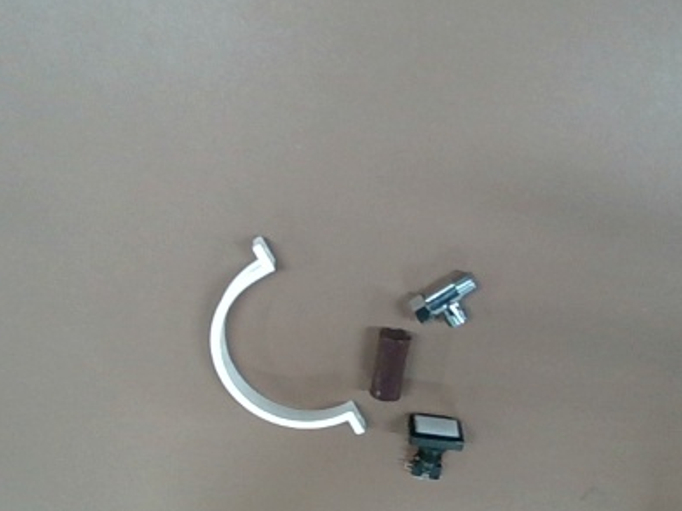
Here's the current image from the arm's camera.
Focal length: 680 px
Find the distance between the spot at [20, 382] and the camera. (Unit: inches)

about 24.8in

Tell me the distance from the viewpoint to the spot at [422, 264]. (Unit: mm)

about 593mm

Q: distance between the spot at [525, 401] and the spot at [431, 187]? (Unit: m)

about 0.225m

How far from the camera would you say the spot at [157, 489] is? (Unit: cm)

about 65.5cm

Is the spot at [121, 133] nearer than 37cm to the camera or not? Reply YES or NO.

NO

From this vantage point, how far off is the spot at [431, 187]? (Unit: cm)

about 57.6cm

